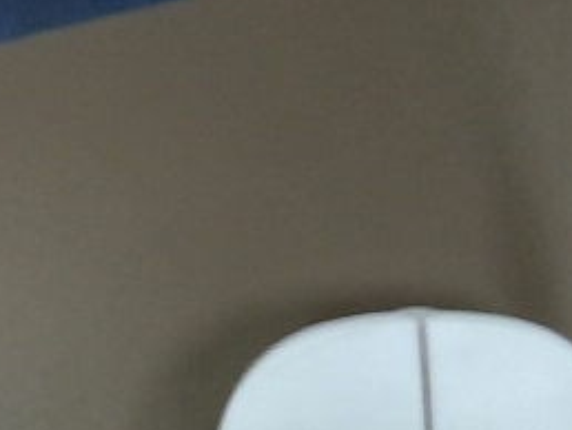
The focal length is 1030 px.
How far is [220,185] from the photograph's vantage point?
138mm

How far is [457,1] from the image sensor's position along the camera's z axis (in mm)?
136

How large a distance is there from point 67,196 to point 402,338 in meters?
0.05

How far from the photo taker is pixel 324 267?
0.458ft

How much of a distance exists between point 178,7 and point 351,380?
0.171ft

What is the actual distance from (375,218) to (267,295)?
1.8 cm

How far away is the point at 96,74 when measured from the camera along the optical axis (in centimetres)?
13.7

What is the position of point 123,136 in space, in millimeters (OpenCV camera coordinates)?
(-21, -10, 138)

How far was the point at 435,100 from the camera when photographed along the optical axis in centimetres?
13.7

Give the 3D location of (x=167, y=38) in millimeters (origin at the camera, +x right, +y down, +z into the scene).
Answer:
(-15, -22, 136)

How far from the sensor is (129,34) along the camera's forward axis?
136mm

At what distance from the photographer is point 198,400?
0.14 m

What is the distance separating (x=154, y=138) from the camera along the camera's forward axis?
0.14m

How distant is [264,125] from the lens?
0.451 feet

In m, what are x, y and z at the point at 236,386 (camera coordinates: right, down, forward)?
(-0.007, 0.024, 0.141)

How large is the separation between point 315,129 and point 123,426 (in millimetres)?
49

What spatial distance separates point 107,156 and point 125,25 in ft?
0.06

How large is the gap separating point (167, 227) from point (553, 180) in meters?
0.05
